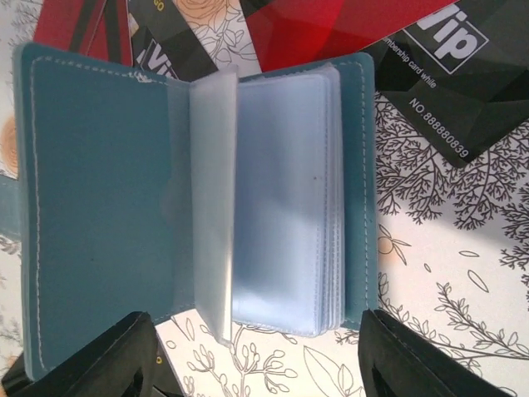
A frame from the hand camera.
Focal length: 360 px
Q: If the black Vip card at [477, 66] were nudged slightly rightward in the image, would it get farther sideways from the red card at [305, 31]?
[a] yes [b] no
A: [a] yes
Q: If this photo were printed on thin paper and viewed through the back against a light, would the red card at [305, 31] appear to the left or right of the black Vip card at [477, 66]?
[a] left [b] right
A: [b] right
